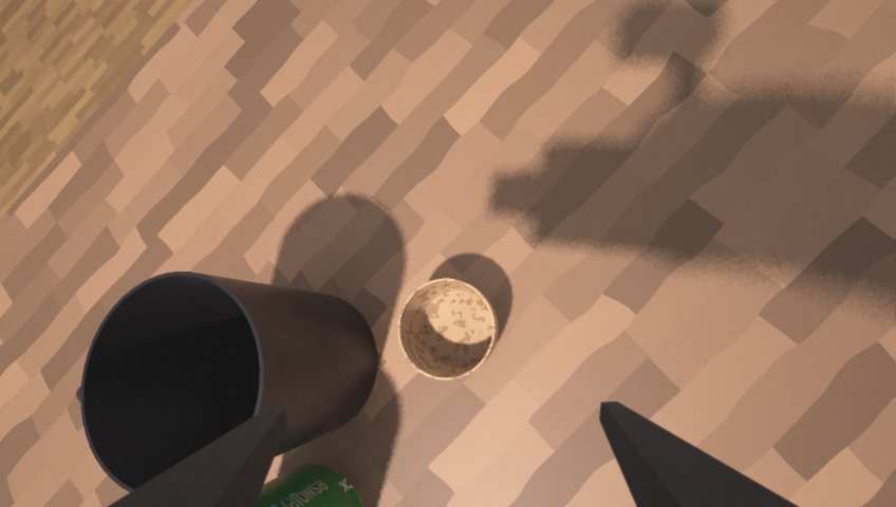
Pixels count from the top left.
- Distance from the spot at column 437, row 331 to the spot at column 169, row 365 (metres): 0.141
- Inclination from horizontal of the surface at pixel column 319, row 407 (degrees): 90
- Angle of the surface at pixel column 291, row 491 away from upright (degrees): 0
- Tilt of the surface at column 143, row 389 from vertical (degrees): 0
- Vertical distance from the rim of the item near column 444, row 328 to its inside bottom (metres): 0.029
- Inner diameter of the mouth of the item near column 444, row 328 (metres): 0.050
